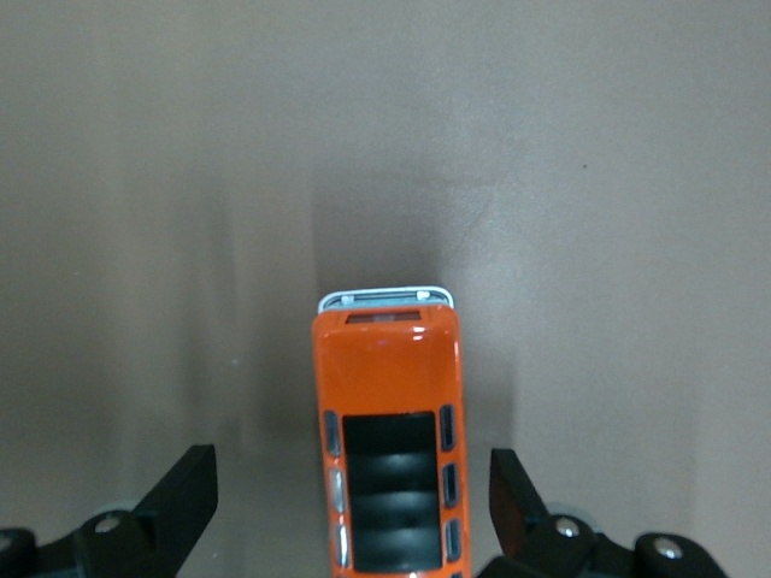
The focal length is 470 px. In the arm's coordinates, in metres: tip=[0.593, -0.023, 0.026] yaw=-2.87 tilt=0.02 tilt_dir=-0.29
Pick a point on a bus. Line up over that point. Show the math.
Bus: at (388, 434)
Going straight down, the gripper lands at: (357, 460)
Error right in the image: about 0.011 m
Error up in the image: about 0.018 m
Image right, in the arm's axes = (cos(yaw), sin(yaw)) = (cos(-2.87), sin(-2.87)) = (-0.963, -0.268)
Image up, in the arm's axes = (-sin(yaw), cos(yaw)) = (0.268, -0.963)
Move = error right * image right + error up * image up = 0.011 * (-0.963, -0.268) + 0.018 * (0.268, -0.963) = (-0.006, -0.020) m
Goal = tip + move = (0.593, -0.023) + (-0.006, -0.020) = (0.587, -0.043) m
Length of the move = sqrt((-0.006)^2 + (-0.020)^2) = 0.021 m
Lined up before the move (within 0.02 m)? 0.021 >= 0.02, so no
